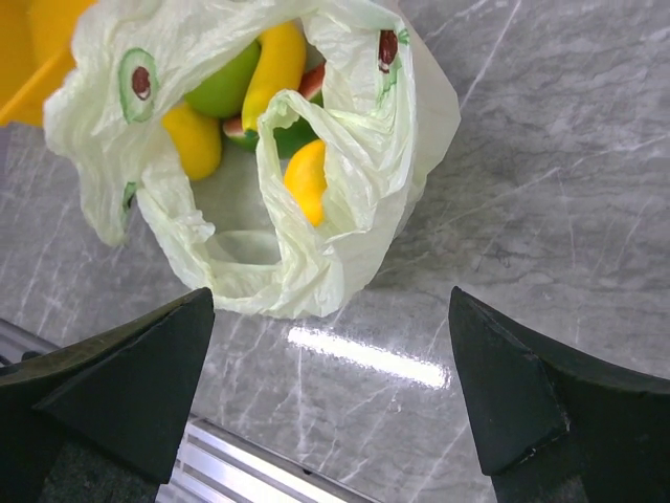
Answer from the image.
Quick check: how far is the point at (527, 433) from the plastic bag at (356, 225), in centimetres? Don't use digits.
fourteen centimetres

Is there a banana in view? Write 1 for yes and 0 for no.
1

